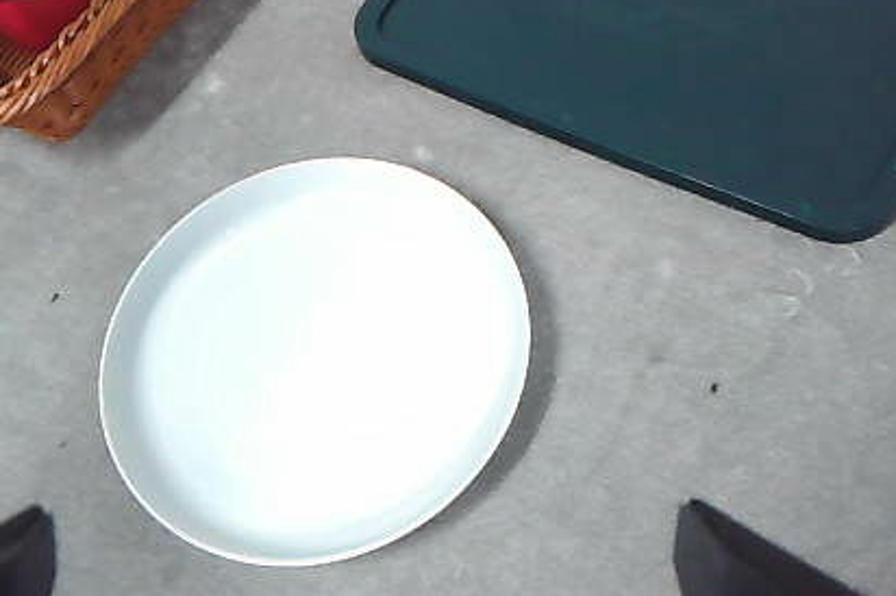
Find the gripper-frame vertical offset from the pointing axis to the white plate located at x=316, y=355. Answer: Down by 102 millimetres
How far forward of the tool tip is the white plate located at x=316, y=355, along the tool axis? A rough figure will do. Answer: 279 millimetres
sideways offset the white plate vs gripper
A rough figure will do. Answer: Left by 21 millimetres
